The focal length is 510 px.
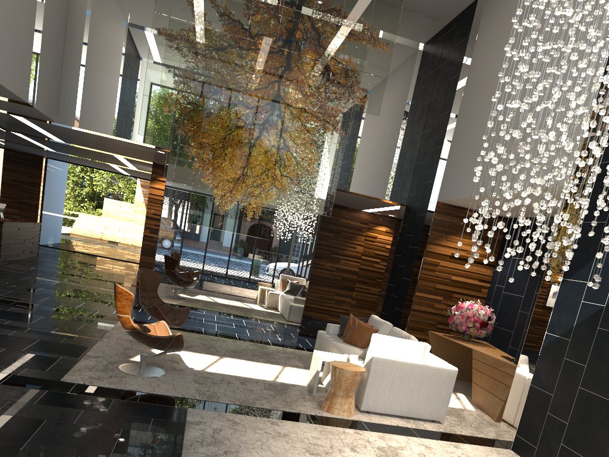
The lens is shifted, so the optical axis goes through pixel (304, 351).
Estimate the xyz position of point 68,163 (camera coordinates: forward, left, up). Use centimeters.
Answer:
(1659, 765, 607)

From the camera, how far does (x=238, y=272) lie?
30.7 ft

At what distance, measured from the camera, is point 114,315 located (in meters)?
8.29

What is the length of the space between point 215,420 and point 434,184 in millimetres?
5973

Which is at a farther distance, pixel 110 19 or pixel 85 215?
pixel 85 215

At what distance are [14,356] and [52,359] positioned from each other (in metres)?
0.35

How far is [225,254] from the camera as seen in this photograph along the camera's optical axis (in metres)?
9.24

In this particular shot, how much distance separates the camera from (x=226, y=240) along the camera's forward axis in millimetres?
9189

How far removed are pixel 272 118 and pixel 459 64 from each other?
319 cm

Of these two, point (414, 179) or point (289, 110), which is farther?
point (414, 179)

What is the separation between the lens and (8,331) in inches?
241

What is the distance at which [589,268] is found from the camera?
4.79 m

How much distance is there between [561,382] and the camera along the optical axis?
4.92 metres

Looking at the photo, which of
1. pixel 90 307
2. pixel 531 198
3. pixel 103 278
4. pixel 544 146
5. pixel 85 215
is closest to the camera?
pixel 544 146

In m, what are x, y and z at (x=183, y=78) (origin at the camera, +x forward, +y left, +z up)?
(7.65, 1.81, 4.07)

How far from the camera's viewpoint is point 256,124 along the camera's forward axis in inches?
314

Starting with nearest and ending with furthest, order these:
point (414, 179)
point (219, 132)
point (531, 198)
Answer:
point (531, 198), point (219, 132), point (414, 179)

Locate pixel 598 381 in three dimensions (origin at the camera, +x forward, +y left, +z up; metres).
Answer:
(4.47, -2.57, -0.26)

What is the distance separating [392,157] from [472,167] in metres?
2.38

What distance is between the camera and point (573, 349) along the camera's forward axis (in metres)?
4.83

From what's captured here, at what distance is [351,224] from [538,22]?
9073 mm

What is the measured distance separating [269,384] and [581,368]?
327 cm

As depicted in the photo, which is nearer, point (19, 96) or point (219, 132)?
point (19, 96)
